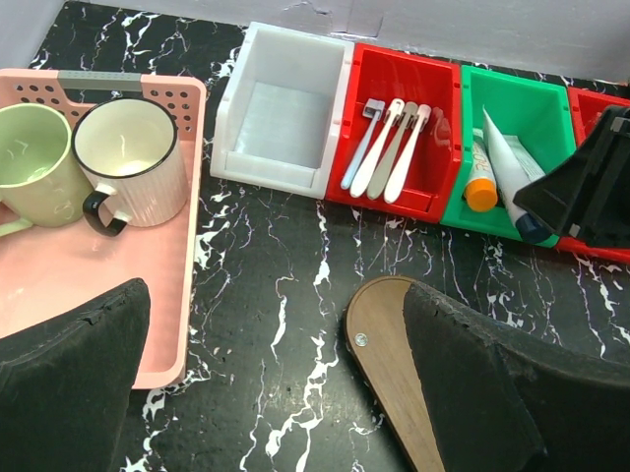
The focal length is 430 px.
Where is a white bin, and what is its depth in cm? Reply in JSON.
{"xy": [280, 108], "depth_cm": 51.6}
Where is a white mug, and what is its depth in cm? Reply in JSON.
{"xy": [126, 145], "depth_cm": 39.3}
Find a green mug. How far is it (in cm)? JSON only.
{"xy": [16, 152], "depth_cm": 39.2}
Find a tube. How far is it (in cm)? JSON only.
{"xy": [512, 177], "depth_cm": 42.1}
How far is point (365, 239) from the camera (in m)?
0.448
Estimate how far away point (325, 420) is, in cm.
36.3
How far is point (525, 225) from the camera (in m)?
0.393
